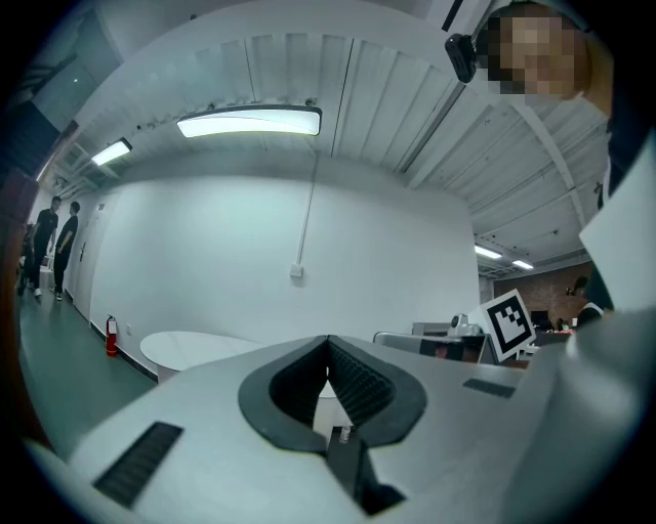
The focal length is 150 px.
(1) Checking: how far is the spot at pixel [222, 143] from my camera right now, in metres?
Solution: About 1.25 m
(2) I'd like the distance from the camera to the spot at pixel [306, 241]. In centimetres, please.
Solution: About 119 cm
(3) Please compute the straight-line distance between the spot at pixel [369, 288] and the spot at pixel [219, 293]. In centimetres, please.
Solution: About 116 cm
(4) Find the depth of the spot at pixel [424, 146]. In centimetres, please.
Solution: About 111 cm
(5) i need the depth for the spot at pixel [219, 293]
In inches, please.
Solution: About 41 in
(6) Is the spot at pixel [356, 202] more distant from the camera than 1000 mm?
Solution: Yes
